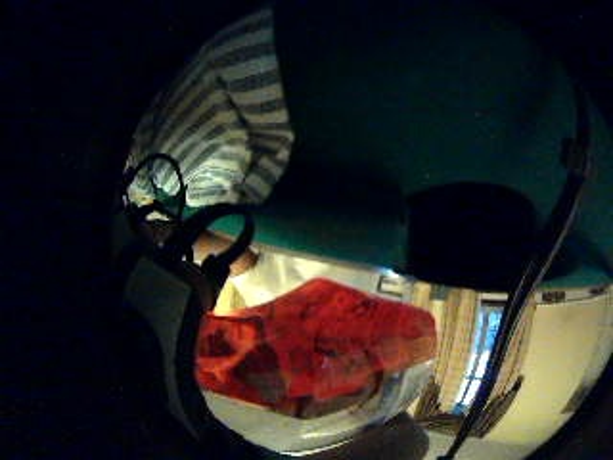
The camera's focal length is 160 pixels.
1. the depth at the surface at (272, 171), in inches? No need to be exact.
3 inches
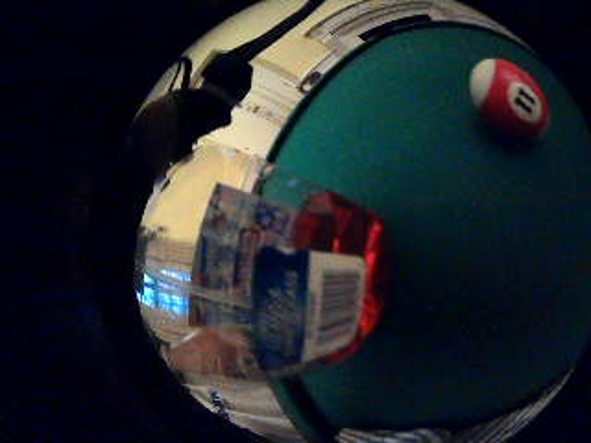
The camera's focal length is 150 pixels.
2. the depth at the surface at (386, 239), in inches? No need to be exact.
5 inches
